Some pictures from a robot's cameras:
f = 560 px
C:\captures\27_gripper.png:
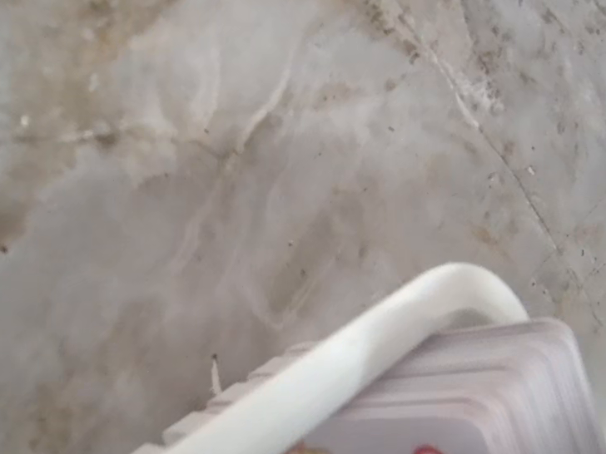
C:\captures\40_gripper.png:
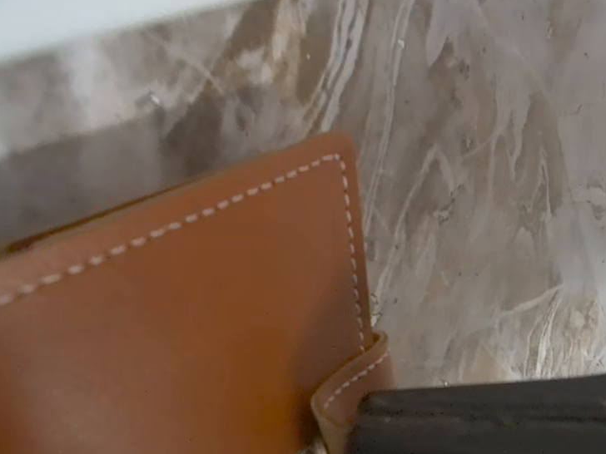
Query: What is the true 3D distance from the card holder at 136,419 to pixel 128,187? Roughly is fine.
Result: ~4 centimeters
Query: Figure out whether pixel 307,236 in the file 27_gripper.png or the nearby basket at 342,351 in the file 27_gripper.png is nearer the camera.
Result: the nearby basket at 342,351 in the file 27_gripper.png
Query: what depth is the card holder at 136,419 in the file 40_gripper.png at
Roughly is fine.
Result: ~7 centimeters
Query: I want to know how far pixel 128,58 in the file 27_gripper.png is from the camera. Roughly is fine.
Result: ~10 centimeters
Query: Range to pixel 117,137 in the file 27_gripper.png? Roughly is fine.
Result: ~10 centimeters
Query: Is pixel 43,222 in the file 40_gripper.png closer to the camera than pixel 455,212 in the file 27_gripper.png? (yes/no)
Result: yes
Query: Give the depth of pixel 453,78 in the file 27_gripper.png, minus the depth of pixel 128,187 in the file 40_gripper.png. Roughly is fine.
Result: 7 centimeters
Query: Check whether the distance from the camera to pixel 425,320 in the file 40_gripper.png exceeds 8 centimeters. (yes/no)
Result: yes
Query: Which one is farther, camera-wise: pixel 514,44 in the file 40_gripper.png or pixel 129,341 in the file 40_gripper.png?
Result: pixel 514,44 in the file 40_gripper.png
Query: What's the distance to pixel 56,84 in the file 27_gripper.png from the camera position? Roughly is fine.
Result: ~9 centimeters
